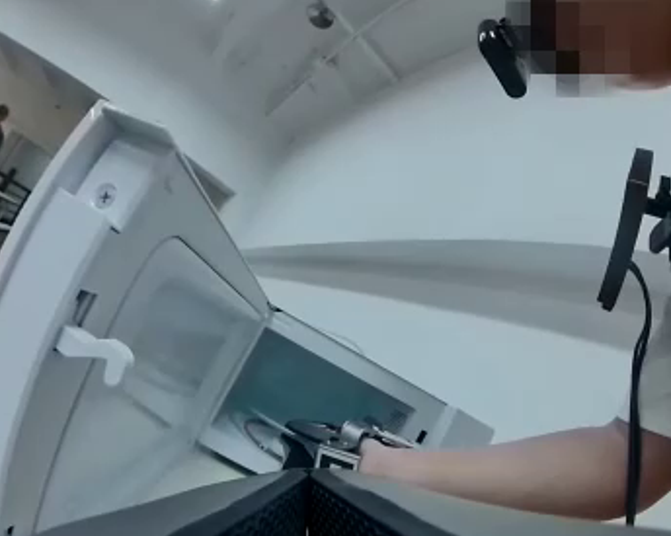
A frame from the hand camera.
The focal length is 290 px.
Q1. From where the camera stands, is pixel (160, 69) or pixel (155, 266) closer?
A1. pixel (155, 266)

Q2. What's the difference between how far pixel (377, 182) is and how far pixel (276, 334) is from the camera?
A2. approx. 3.3 feet

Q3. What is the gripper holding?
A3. I can't tell whether it is holding anything, because the dark parts at the bottom edge hide where it would grip.

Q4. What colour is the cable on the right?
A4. Black

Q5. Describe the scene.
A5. A white appliance that looks like a microwave stands open in a white-walled room, seen at a tilt. A person on the right is reaching an arm toward its opening, where there is a cluster of metallic and dark parts. A black device with a cable hangs near the person.

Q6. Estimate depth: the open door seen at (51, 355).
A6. approx. 0.2 feet

